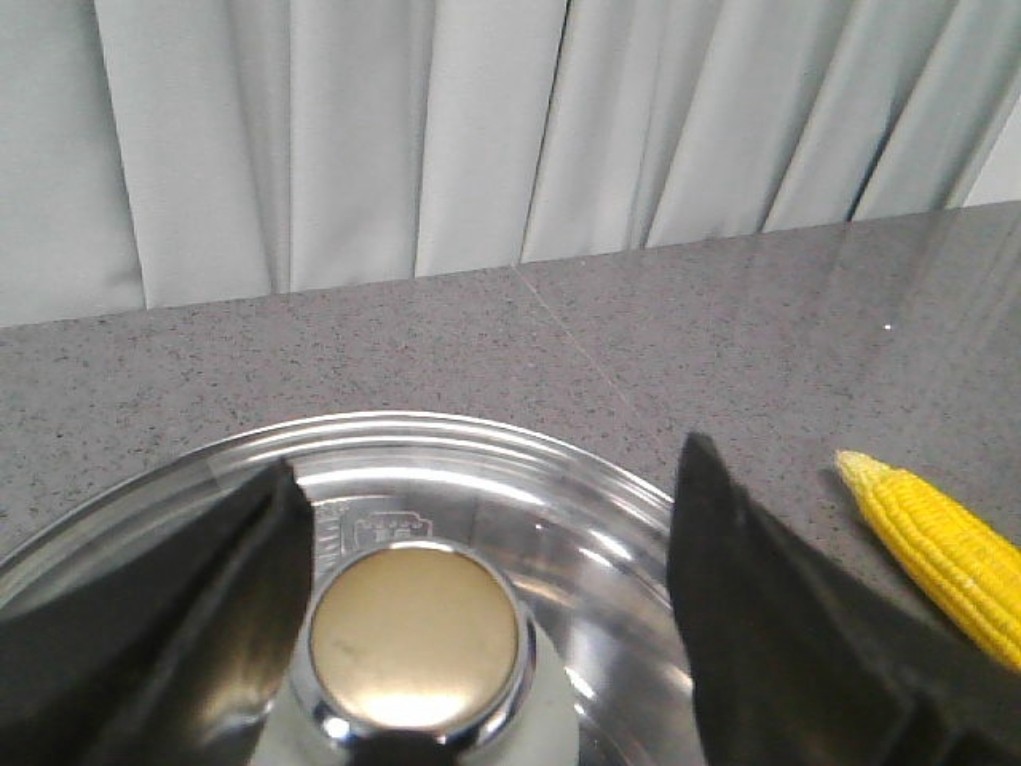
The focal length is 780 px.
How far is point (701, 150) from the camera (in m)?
0.66
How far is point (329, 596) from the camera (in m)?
0.15
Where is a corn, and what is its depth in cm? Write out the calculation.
Pixel: (945, 546)
Edges: (912, 577), (973, 516)
Size in pixels = √((973 - 912)² + (577 - 516)²) = 86 px
Physical size ≈ 4.4 cm
Distance from the camera = focal length · physical size / size in pixels = 780 · 4.4 / 86 = 39.9 cm
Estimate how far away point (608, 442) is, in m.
0.48
